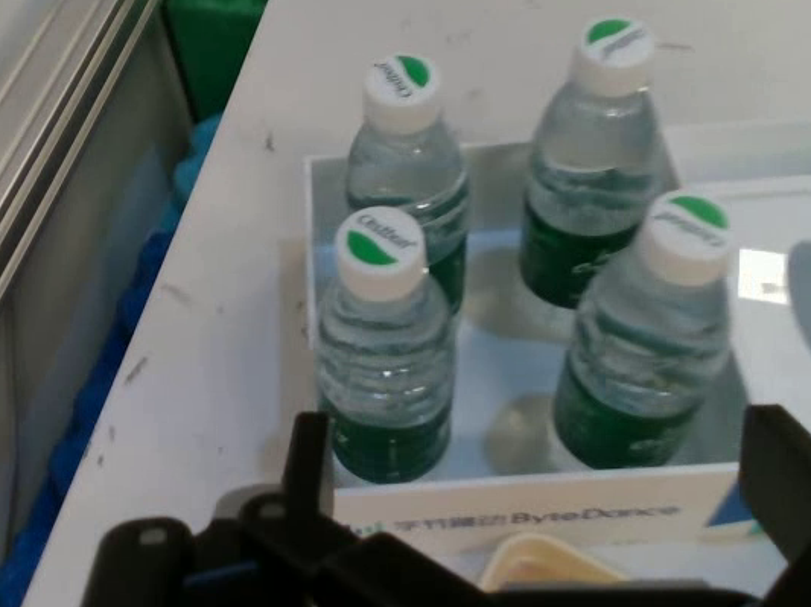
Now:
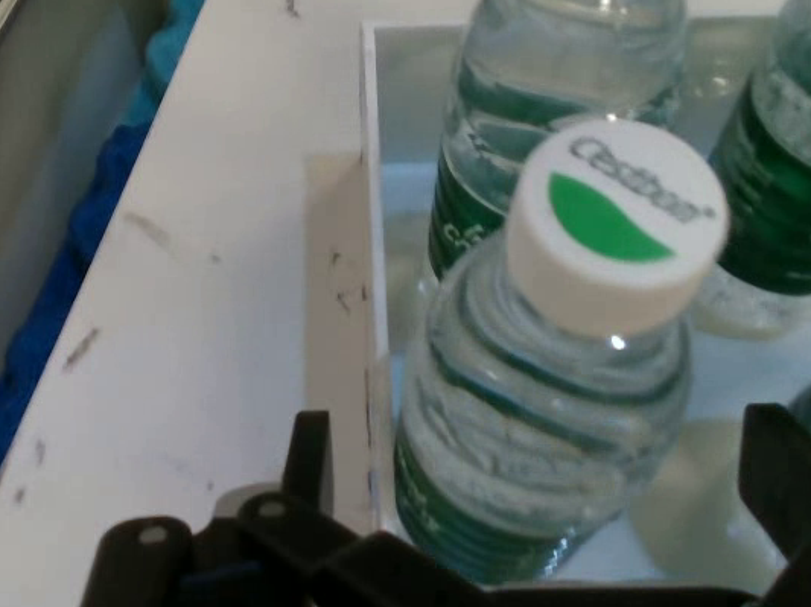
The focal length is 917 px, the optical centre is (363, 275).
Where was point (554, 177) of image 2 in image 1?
[349, 232]
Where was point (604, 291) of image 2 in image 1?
[371, 279]
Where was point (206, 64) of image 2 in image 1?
[213, 185]
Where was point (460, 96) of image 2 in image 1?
[349, 198]
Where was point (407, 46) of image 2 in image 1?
[332, 169]
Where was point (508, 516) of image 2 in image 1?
[369, 415]
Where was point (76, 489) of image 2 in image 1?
[136, 456]
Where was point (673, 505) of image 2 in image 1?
[513, 446]
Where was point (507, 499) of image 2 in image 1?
[365, 404]
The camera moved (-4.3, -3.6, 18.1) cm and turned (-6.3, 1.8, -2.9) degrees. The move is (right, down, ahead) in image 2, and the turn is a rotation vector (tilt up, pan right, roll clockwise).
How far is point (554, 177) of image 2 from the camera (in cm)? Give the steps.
Match in image 1: (349, 232)
Lens distortion: small
With the camera's turn undone = (349, 232) rotated by (6.3, -1.8, 2.9) degrees = (325, 129)
Disparity in x = 325 - 554 = -229 px
Pixels from centre = 325 - 363 = -38 px
Depth = (focal length * move right - pixels from centre * move ahead) / disparity = (917 * (-4.3) - (-38) * 18.1) / (-229) = (-3943.1 - (-687.8)) / (-229) = -3255.3 / (-229) = 14.2 cm
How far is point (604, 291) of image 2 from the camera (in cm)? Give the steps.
Match in image 1: (371, 279)
Lens distortion: small
With the camera's turn undone = (371, 279) rotated by (6.3, -1.8, 2.9) degrees = (344, 178)
Disparity in x = 344 - 604 = -260 px
Pixels from centre = 344 - 363 = -19 px
Depth = (focal length * move right - pixels from centre * move ahead) / disparity = (917 * (-4.3) - (-19) * 18.1) / (-260) = (-3943.1 - (-343.9)) / (-260) = -3599.2 / (-260) = 13.8 cm
